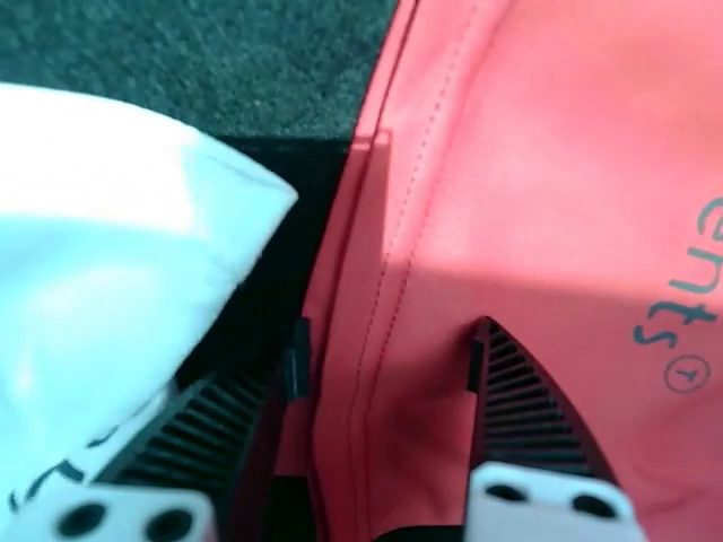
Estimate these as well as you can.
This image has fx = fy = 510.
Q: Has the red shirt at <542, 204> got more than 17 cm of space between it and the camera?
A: no
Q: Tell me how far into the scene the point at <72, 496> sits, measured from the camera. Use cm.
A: 7.5 cm
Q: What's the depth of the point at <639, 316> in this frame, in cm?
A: 13.4 cm
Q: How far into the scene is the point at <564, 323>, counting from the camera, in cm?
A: 13.4 cm
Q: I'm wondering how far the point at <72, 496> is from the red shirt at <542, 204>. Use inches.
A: 4.4 in
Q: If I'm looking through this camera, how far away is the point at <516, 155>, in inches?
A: 4.7 in
